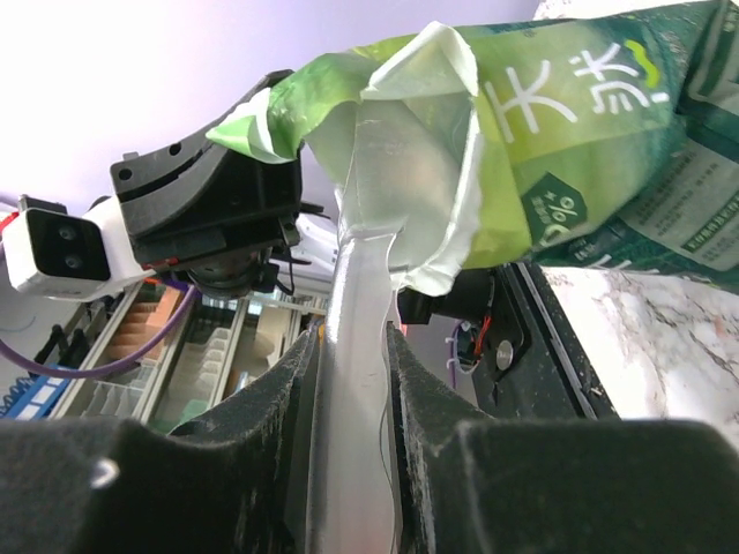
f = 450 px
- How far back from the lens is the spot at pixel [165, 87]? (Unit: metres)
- I'd estimate 0.632 m.
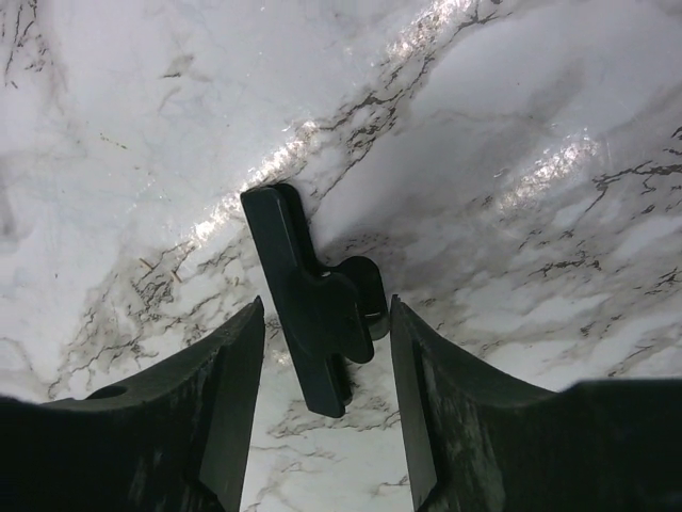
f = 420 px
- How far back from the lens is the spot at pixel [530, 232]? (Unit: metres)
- I'd estimate 0.145 m.
